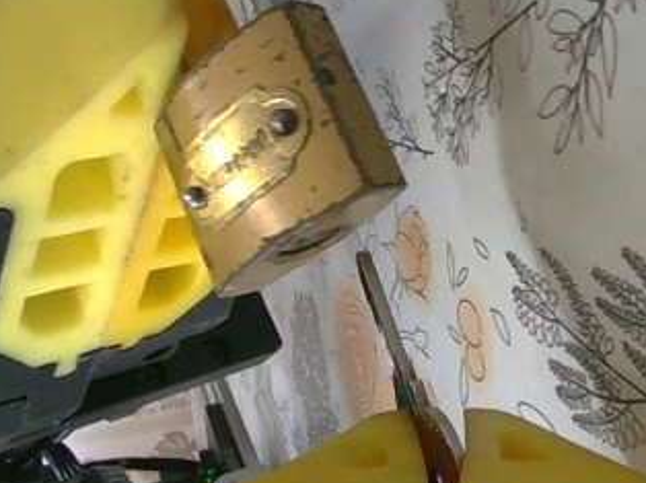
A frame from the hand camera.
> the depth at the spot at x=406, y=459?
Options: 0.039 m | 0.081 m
0.081 m
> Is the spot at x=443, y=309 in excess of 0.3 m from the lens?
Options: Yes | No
No
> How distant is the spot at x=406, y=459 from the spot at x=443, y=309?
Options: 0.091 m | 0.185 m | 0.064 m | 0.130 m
0.064 m
